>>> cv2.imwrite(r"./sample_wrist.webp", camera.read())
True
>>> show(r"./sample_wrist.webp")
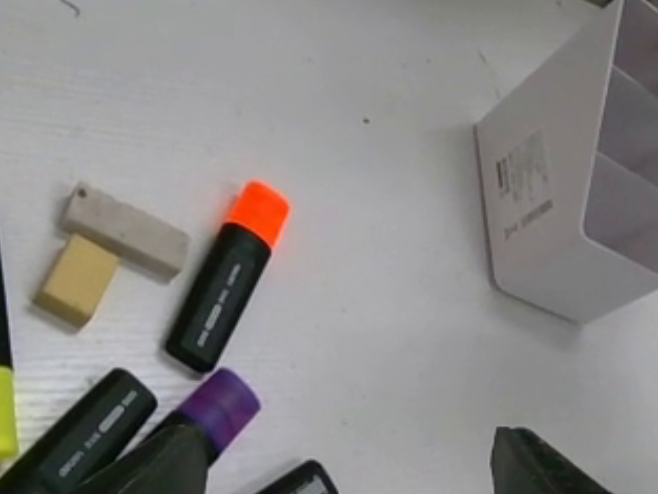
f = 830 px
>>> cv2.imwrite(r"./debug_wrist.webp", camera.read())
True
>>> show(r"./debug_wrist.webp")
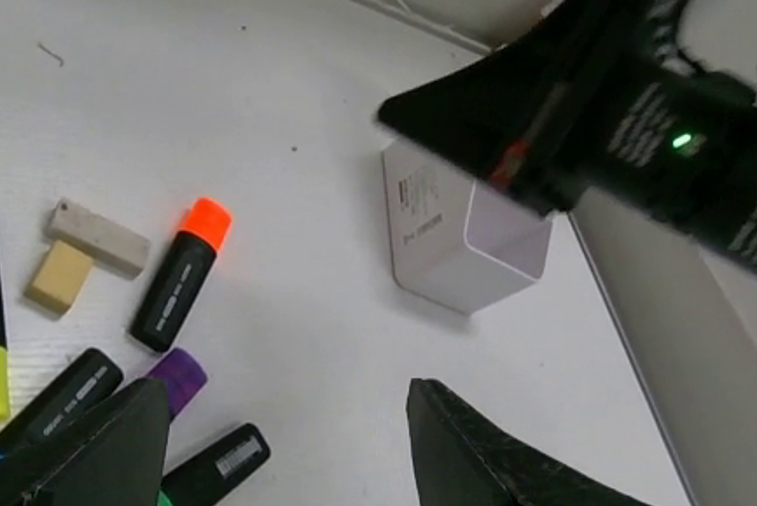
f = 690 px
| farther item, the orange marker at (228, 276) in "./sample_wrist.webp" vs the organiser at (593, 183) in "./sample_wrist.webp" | organiser |
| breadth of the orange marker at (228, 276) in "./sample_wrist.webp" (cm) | 2.7 |
